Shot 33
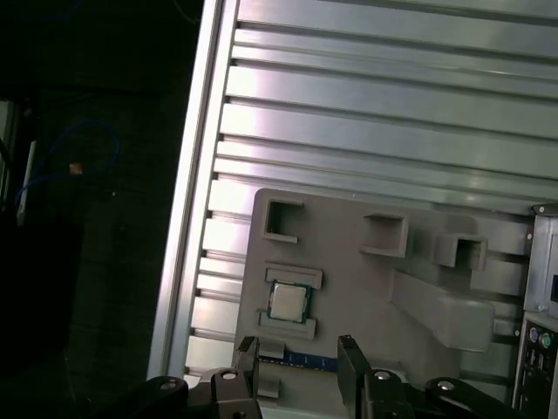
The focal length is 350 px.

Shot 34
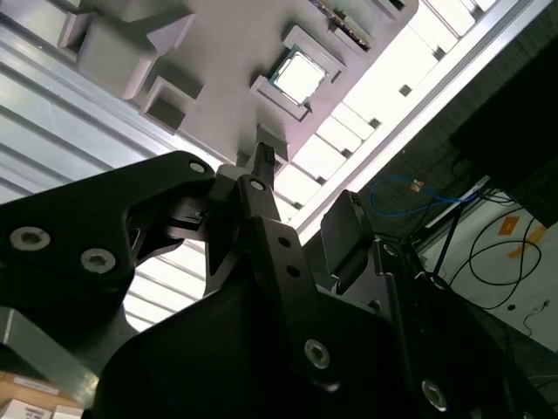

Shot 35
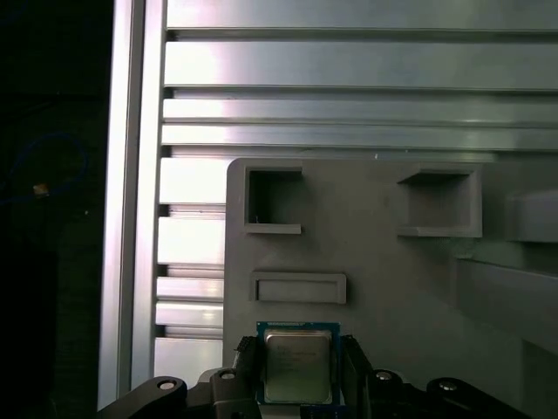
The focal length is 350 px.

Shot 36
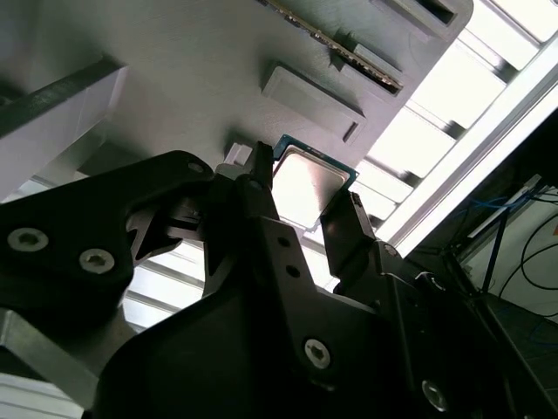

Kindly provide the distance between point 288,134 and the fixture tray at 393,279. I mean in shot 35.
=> Approx. 115 mm.
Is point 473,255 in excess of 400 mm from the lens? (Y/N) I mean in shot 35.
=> N.
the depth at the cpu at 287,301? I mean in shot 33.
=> Approx. 324 mm.
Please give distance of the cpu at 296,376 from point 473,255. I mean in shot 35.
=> Approx. 140 mm.
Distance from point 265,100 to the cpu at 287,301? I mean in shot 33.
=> Approx. 203 mm.
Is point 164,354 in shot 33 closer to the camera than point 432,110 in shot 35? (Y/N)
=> N.
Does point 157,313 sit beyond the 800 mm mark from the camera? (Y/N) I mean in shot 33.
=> N.
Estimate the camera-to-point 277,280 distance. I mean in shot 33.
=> Approx. 328 mm.
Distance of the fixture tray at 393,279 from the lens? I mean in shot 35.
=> Approx. 215 mm.
